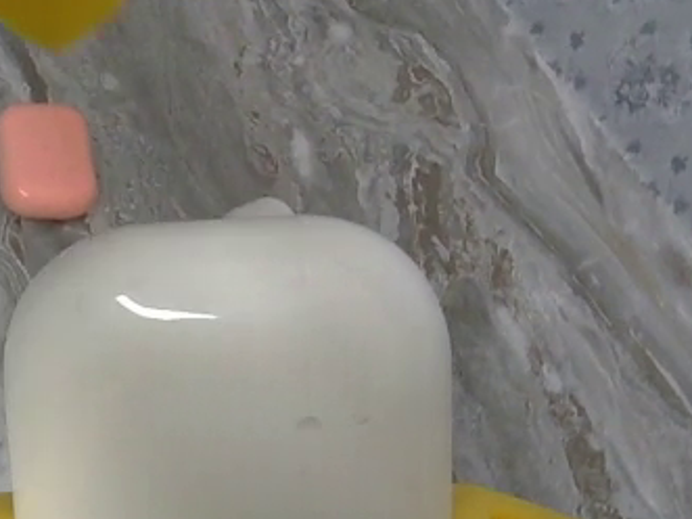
From this vantage point, how far off is the spot at (x=515, y=490), in cm? -> About 43 centimeters from the camera.
Estimate how far the spot at (x=109, y=191) lies from the spot at (x=270, y=505) in the physical scene. (Unit: cm) -> I get 34 centimeters.
Estimate the distance from the camera to the spot at (x=159, y=287). (Unit: cm) -> The depth is 7 centimeters.
How far is it from the spot at (x=159, y=287) over to the spot at (x=515, y=490), in cm? -> The distance is about 39 centimeters.
How far is the spot at (x=109, y=191) from where the picture was taken, in cm? -> 39 centimeters from the camera.
How far is it from the spot at (x=220, y=84) over to the spot at (x=550, y=463), in cm? -> Just about 27 centimeters.
The spot at (x=550, y=463): less than 87 centimeters from camera? Write 1 for yes and 0 for no. -> 1
Quick one: depth of the spot at (x=270, y=505), in cm? -> It's roughly 7 centimeters from the lens.
